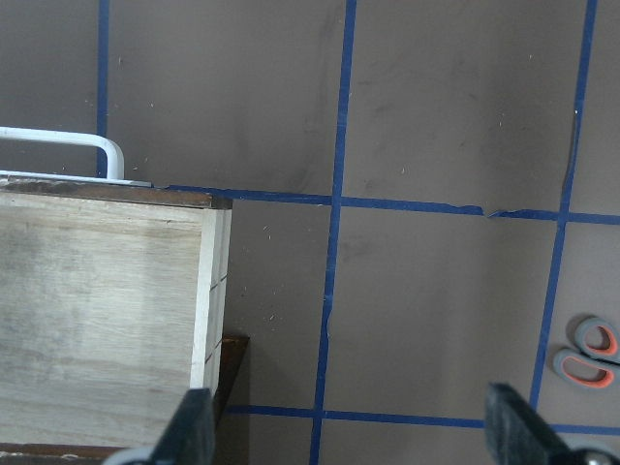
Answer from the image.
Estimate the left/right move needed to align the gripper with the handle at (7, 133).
left: 232 mm
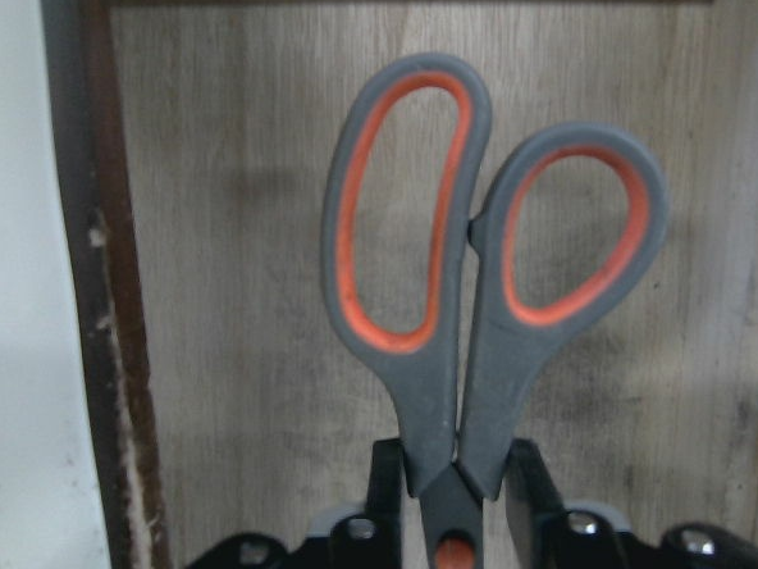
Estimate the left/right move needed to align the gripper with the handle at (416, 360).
left: 10 mm
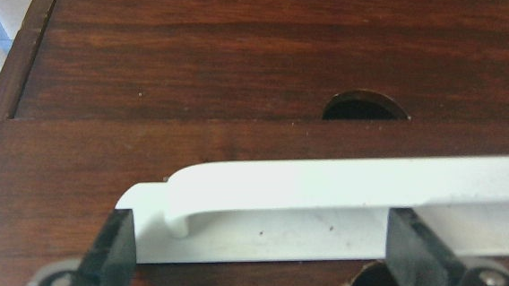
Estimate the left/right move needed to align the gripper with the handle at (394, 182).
right: 43 mm
